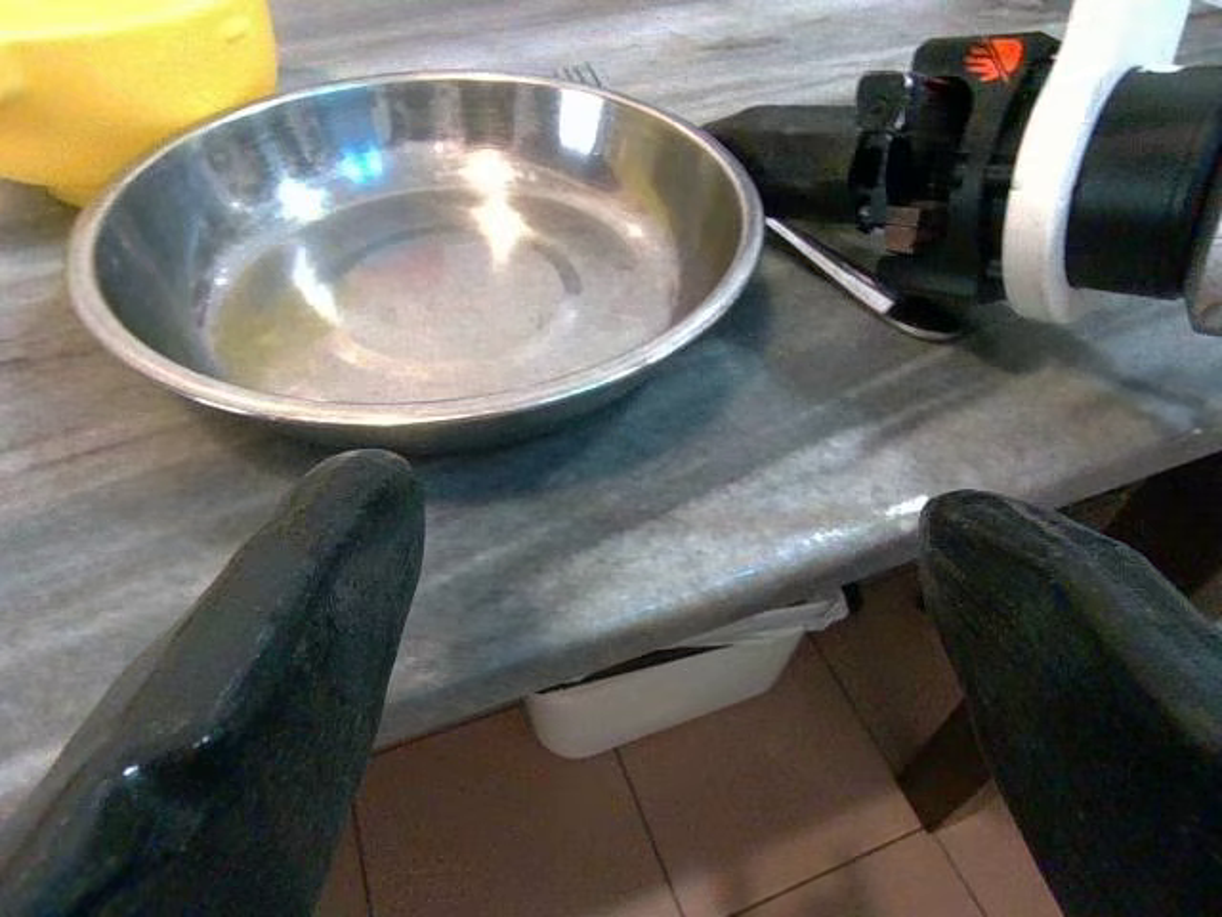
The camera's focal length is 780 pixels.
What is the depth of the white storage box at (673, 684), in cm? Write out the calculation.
True size ~ 28.4 cm
Edge pixels: (536, 734), (801, 639)
Apparent size = sqrt((801 - 536)**2 + (734 - 639)**2) = 282 px
Distance = focal length * true size / apparent size = 780 * 28.4 / 282 = 78.6 cm
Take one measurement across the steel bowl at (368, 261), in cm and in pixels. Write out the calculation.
True size ~ 15.1 cm
Edge pixels: (69, 261), (755, 261)
Apparent size = 755 - 69 = 686 px
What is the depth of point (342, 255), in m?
0.216
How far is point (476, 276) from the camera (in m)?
0.216
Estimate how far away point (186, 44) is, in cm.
20.4
